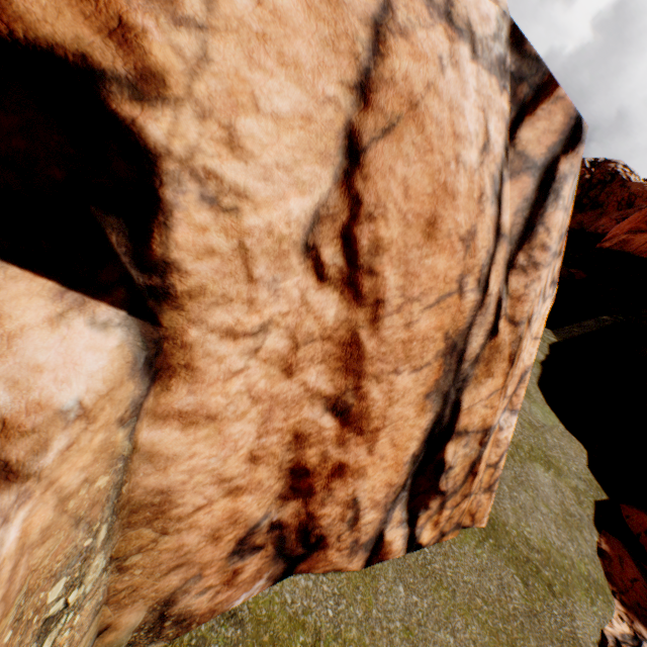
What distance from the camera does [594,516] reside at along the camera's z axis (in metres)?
9.02

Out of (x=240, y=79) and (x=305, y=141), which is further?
(x=305, y=141)

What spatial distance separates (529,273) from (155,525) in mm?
5718

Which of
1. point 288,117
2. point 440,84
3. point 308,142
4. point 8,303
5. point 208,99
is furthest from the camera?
point 440,84

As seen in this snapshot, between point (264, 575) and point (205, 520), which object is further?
point (264, 575)

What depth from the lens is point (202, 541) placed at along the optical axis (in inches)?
128

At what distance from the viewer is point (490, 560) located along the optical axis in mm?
6500

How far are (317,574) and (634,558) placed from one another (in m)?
9.20

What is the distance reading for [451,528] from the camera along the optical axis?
20.7ft

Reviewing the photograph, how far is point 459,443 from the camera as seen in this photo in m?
5.45

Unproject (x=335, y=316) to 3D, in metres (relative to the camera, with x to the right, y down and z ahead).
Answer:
(0.12, -0.07, 3.29)

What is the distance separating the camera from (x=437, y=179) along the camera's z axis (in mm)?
3340

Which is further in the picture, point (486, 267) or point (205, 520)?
point (486, 267)

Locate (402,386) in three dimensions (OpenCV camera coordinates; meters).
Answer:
(1.03, 0.82, 4.19)

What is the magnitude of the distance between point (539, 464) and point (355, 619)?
7563mm

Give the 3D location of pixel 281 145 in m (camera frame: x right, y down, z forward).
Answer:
(-0.30, -1.27, 2.29)

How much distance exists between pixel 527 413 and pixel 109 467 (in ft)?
41.3

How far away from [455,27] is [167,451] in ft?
15.3

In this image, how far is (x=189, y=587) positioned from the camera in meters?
3.42

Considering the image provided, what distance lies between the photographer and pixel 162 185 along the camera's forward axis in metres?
1.92

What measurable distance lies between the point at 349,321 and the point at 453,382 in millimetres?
2293

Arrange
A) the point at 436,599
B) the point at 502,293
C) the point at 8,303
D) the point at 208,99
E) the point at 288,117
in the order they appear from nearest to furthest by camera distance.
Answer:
the point at 8,303
the point at 208,99
the point at 288,117
the point at 502,293
the point at 436,599

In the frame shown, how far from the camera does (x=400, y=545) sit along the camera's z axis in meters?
5.59
